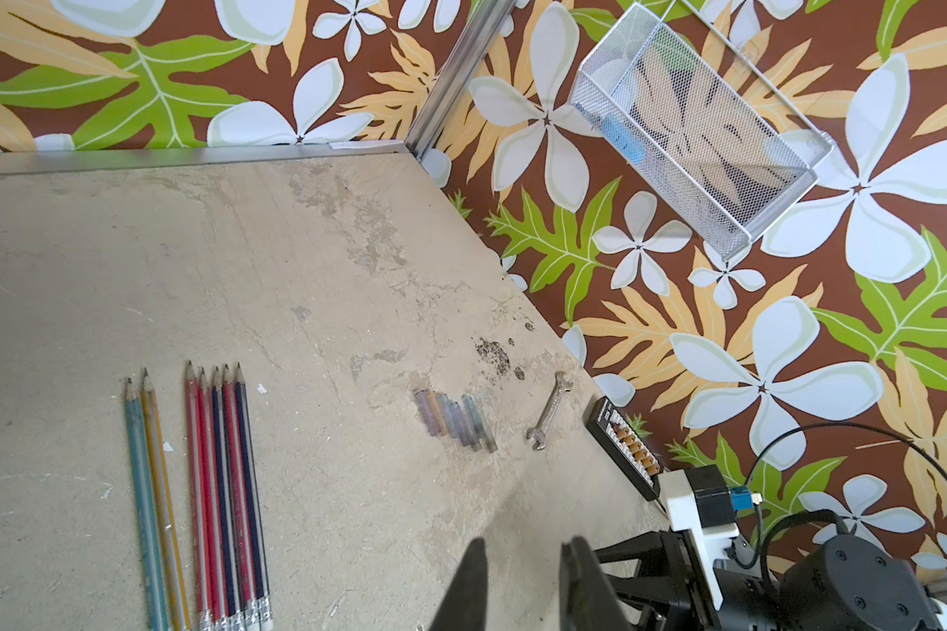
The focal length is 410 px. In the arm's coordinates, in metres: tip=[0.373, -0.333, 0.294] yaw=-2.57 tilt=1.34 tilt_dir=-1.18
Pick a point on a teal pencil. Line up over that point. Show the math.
Teal pencil: at (138, 452)
Going straight down, the gripper lands: below the image
Error right in the image ≈ -0.118 m
Error up in the image ≈ 0.110 m
Image right, in the arm's axes = (cos(yaw), sin(yaw)) = (cos(-2.57), sin(-2.57)) = (-0.841, -0.541)
Image up, in the arm's axes = (-sin(yaw), cos(yaw)) = (0.541, -0.841)
Move = error right · image right + error up · image up = -0.118 · (-0.841, -0.541) + 0.110 · (0.541, -0.841) = (0.159, -0.029) m
Target = tip + move = (0.373, -0.333) + (0.159, -0.029) = (0.532, -0.362) m
Length of the move = √(0.159² + (-0.029)²) = 0.162 m
Lined up already (within 0.02 m)? 0.162 ≥ 0.02, so no
